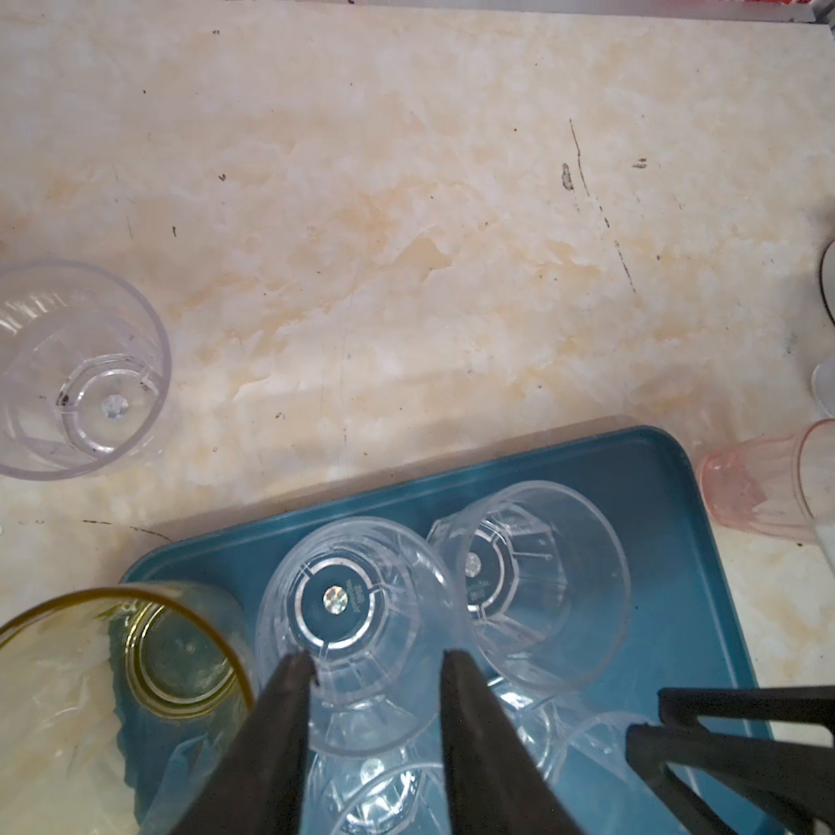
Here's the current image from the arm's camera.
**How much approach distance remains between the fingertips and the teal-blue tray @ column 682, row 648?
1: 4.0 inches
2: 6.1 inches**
2

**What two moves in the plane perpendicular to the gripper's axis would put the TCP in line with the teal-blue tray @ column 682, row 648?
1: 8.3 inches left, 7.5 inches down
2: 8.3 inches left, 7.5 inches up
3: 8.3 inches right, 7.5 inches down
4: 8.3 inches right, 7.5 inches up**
3

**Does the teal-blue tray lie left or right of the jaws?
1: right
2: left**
1

